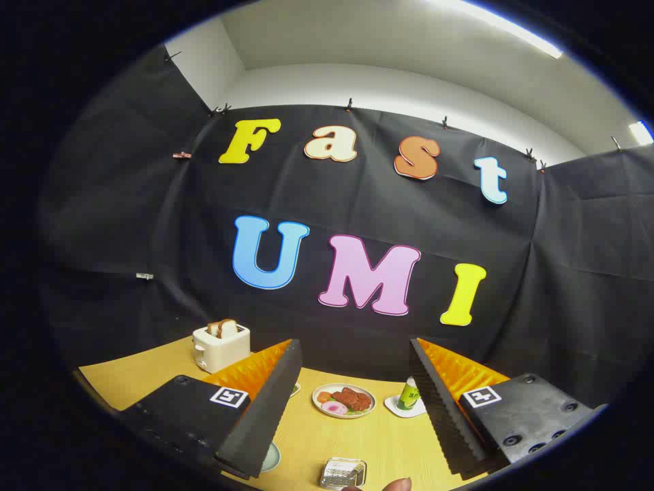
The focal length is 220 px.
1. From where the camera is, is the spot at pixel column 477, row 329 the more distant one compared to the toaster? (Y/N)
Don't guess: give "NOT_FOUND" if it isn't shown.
Y
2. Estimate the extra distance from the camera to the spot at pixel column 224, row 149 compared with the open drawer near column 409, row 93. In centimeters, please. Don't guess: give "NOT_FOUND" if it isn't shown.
NOT_FOUND
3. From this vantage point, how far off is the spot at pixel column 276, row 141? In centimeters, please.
~96.1 cm
